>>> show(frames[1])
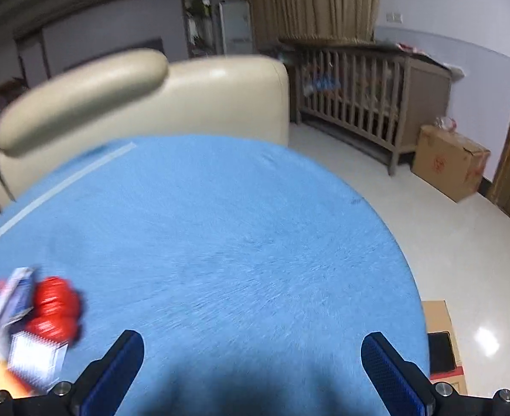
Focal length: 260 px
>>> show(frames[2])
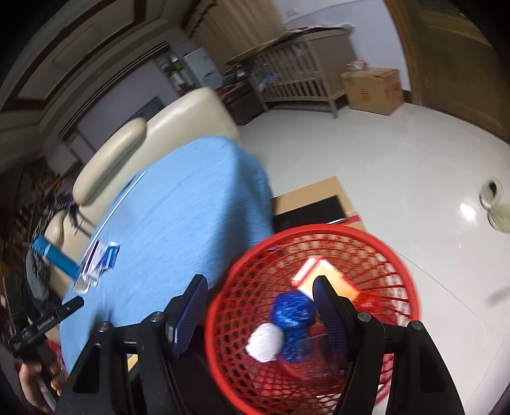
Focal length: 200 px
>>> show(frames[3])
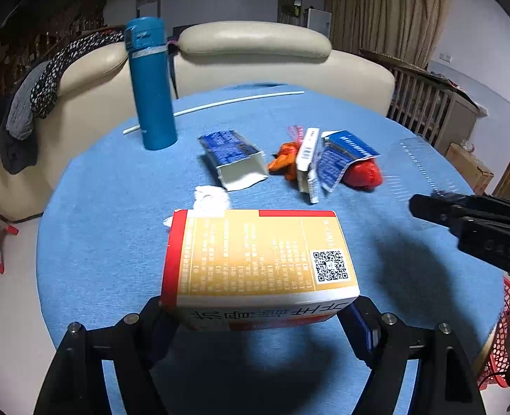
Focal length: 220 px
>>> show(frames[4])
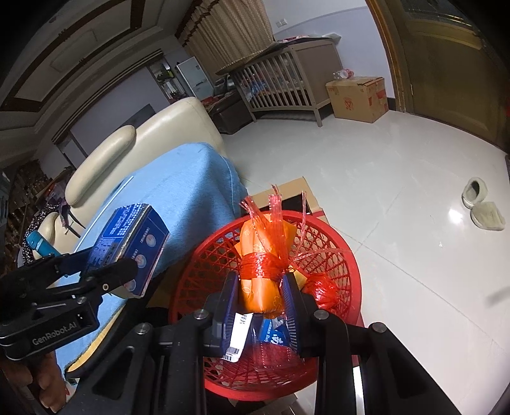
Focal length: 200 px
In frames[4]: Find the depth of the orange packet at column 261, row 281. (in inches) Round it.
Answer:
Approximately 4 inches.
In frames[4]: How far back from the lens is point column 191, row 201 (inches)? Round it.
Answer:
Estimated at 12 inches.
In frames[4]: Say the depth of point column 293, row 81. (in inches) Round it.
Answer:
57 inches or so.
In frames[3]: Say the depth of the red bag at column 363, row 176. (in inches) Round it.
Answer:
9 inches, roughly.
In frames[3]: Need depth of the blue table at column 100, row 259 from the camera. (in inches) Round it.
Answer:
Close to 7 inches.
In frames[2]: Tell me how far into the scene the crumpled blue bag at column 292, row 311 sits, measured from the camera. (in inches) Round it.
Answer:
It's 10 inches away.
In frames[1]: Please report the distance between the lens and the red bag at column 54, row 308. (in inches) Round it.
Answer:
Depth: 7 inches.
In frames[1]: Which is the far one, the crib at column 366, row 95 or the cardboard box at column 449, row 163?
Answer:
The more distant is the crib.
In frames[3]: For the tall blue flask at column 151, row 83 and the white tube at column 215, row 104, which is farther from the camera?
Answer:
The white tube, it's more distant.
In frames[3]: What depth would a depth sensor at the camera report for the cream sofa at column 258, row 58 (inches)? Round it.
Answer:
Roughly 23 inches from the viewpoint.
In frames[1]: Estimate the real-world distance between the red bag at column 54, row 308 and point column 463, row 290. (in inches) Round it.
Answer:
About 52 inches, straight-line.
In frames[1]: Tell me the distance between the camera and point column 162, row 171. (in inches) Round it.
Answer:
About 17 inches.
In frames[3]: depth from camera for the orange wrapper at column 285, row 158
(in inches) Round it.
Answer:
10 inches or so.
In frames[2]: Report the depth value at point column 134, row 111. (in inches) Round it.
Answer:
Somewhere near 126 inches.
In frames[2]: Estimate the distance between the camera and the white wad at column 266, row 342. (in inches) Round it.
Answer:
Approximately 9 inches.
